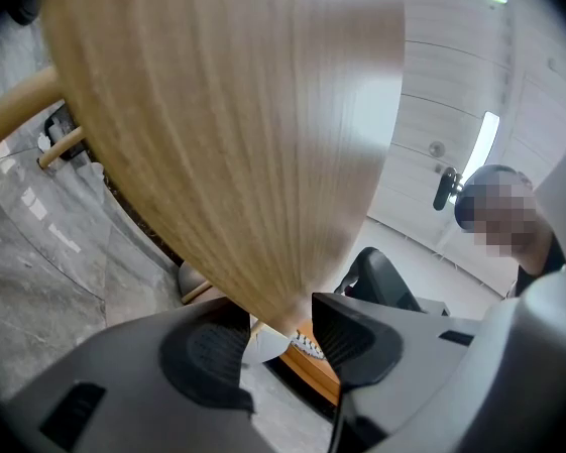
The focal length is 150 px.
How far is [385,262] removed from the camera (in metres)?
0.148

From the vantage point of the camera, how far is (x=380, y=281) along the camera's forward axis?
14.2 centimetres

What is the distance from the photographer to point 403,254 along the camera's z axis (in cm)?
205.4

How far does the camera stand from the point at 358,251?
219.2 centimetres

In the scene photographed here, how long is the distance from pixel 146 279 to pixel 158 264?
18.7cm

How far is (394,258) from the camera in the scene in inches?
80.16

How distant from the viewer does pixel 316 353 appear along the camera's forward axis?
40.50 inches

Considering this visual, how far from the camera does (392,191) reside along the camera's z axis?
7.041ft

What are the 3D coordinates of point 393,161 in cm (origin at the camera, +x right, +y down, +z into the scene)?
(164.6, -94.9, 187.2)

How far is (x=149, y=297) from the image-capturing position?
691mm

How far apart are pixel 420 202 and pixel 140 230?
3309 millimetres

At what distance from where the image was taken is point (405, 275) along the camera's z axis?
6.045 feet

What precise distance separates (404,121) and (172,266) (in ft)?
9.807

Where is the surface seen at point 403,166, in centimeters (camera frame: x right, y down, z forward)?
(175.9, -86.2, 181.5)

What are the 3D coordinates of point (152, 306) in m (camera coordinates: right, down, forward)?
(-0.775, 0.484, 0.686)
